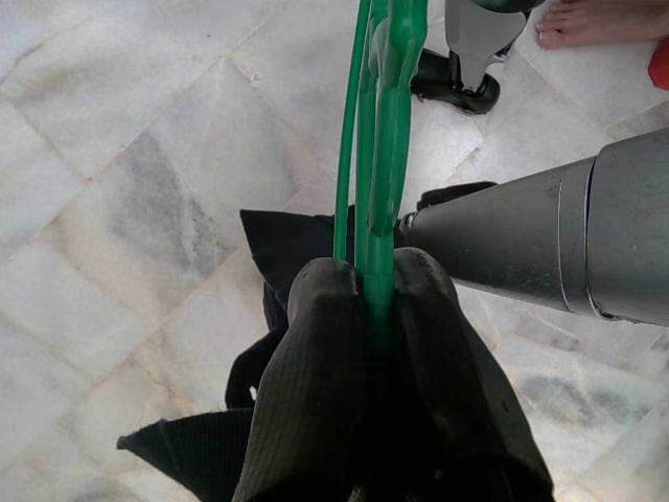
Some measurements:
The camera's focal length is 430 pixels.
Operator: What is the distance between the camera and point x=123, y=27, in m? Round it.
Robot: Relative to the camera, point x=123, y=27 sits at a depth of 0.65 metres.
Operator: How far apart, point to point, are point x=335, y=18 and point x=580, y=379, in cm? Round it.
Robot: Point x=580, y=379 lies at a distance from point x=335, y=18 of about 77 centimetres.
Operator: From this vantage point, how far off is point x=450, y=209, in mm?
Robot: The z-distance from the camera to point x=450, y=209 is 313 millimetres.
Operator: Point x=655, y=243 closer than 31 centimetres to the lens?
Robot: yes
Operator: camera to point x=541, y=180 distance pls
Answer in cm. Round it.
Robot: Along the camera's viewing axis, point x=541, y=180 is 23 centimetres out.
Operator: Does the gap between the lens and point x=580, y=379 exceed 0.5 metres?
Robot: yes
